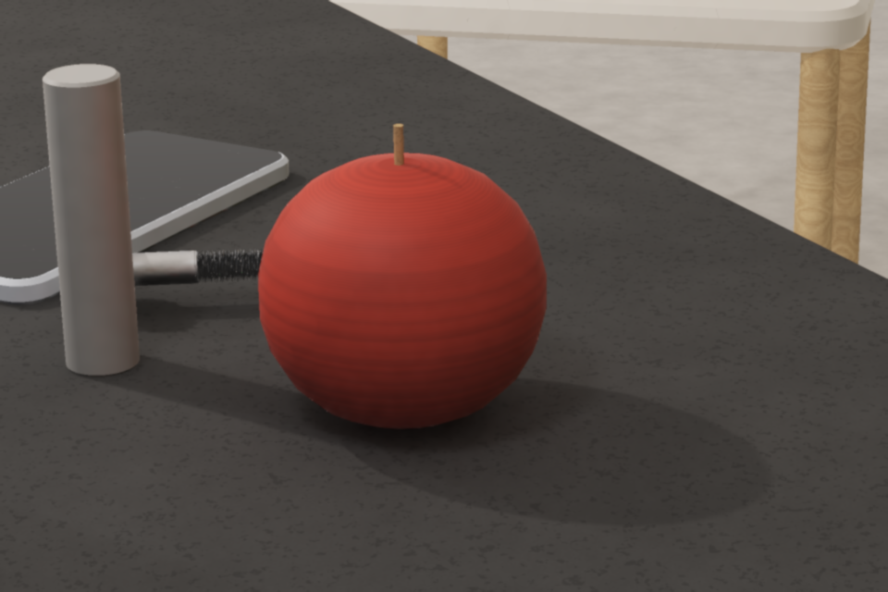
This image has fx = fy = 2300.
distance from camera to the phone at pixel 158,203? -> Looking through the camera, the phone at pixel 158,203 is about 29.4 inches away.
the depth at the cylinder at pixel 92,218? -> In camera coordinates, the cylinder at pixel 92,218 has a depth of 24.3 inches.
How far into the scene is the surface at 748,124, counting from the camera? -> Along the camera's viewing axis, the surface at 748,124 is 115.6 inches out.
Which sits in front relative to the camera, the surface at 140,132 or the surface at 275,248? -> Looking at the surface at 140,132 and the surface at 275,248, what sits nearer the lens is the surface at 275,248.
